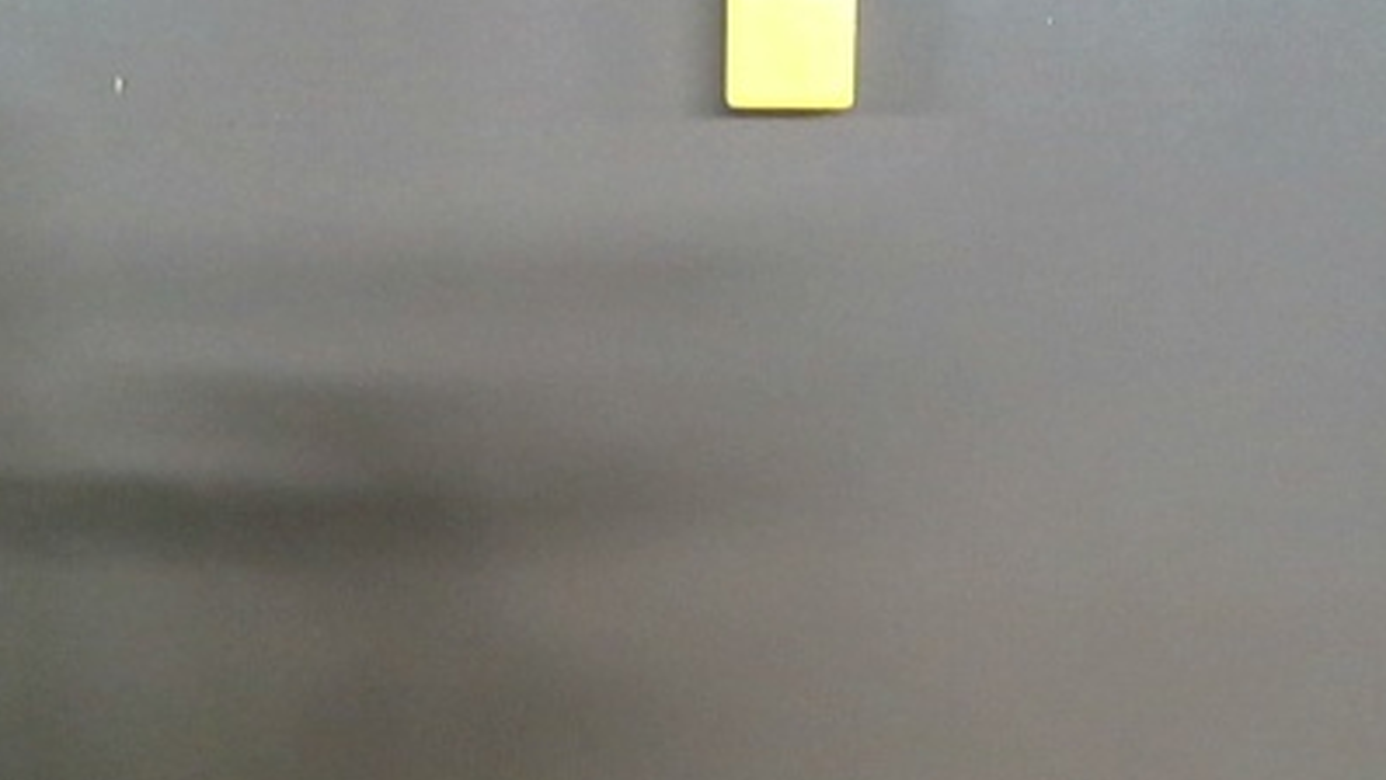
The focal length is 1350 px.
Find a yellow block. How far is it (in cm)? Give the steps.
Position in the image: (792, 26)
Edge pixels: (726, 43), (854, 43)
Size in the image = 854 - 726 = 128 px
True size ≈ 5.1 cm
Depth = focal length × true size / size in the image = 1350 × 5.1 / 128 = 53.8 cm
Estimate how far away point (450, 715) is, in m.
0.650
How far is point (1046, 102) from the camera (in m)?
0.567
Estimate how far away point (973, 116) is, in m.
0.570
